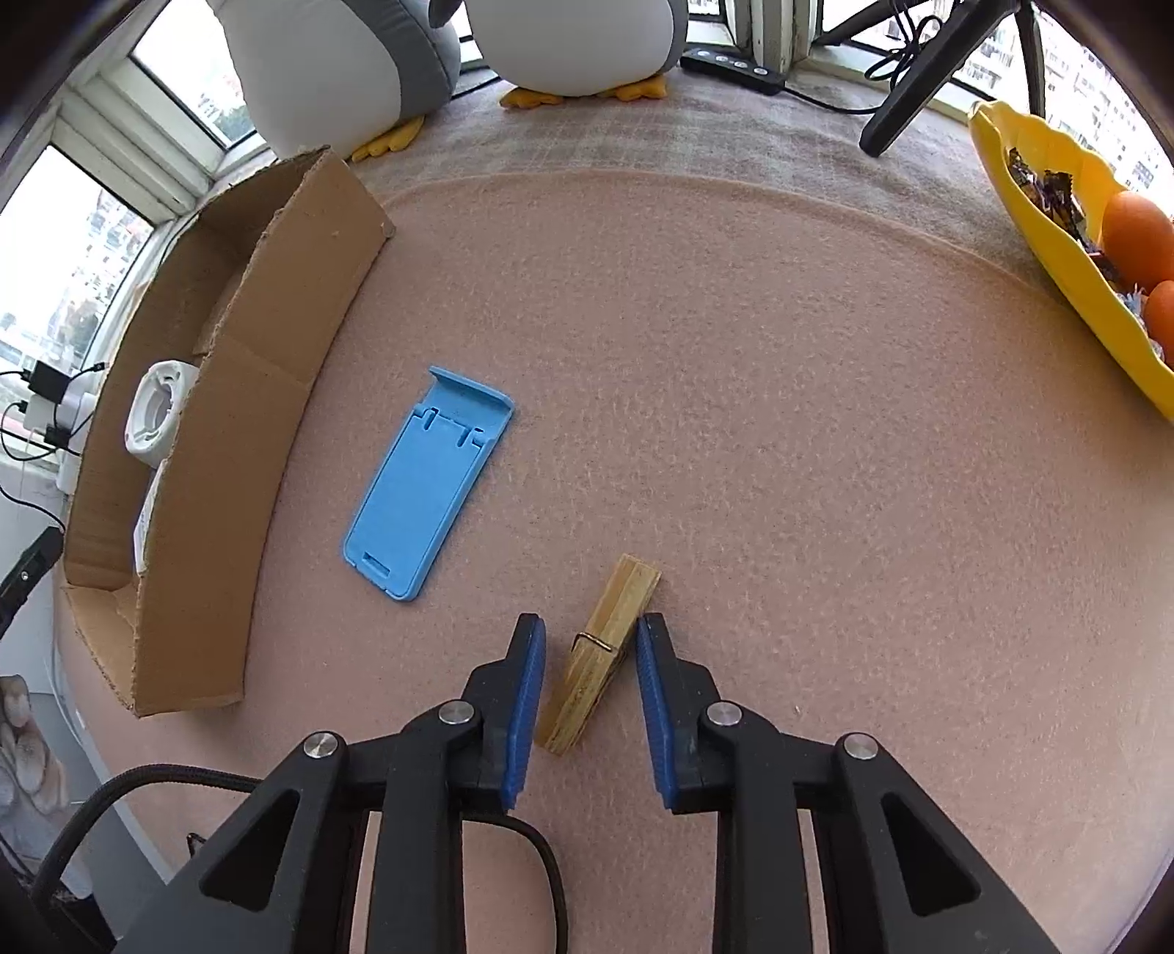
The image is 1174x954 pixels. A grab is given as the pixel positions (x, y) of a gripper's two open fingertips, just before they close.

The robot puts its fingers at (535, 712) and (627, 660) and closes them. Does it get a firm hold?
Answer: No

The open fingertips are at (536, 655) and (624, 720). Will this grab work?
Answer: Yes

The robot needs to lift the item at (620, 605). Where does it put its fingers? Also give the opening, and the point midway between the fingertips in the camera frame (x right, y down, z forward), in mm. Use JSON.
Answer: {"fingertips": [[544, 628], [652, 689]], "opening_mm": 36, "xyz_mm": [2, 42, 124]}

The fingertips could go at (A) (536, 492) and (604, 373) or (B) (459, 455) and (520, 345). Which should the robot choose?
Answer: B

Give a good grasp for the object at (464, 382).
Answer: [[454, 424], [492, 361]]

